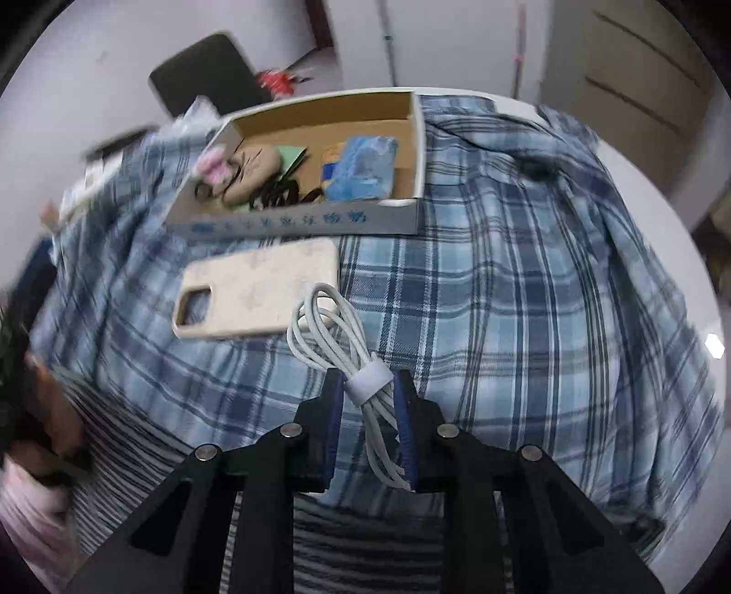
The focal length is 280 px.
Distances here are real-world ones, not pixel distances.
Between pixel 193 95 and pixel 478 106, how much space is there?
100.3 centimetres

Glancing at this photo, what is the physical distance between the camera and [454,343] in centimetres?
16.7

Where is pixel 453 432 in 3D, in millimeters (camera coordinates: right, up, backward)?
(27, -38, -75)

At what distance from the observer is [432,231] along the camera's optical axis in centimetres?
21.2

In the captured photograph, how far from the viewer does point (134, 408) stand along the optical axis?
0.178 m

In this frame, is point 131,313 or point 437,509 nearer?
point 437,509

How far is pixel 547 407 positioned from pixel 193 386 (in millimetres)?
251

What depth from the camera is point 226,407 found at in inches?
6.79

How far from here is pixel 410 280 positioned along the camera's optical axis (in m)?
0.196

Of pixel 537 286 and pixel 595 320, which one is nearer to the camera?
pixel 595 320

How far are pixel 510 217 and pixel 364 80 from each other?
1.320 m

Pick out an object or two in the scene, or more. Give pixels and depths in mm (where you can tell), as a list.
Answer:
- blue plaid cloth (525,297): 178 mm
- coiled white cable (337,329)
- cream phone case (260,288): 198 mm

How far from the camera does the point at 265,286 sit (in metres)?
0.198

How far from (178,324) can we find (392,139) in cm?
23.6

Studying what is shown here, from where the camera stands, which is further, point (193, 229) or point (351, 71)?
point (351, 71)

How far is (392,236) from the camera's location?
0.214 meters

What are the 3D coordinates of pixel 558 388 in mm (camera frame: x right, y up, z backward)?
(128, -55, -147)

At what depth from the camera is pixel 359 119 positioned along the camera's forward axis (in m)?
0.283
